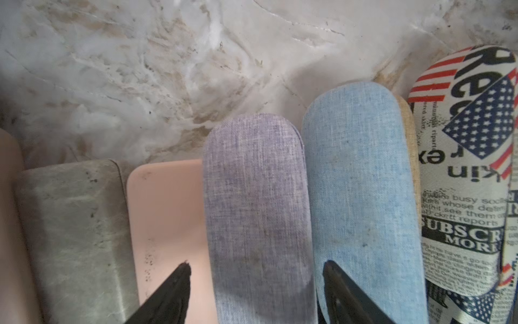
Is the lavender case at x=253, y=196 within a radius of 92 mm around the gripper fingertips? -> Yep
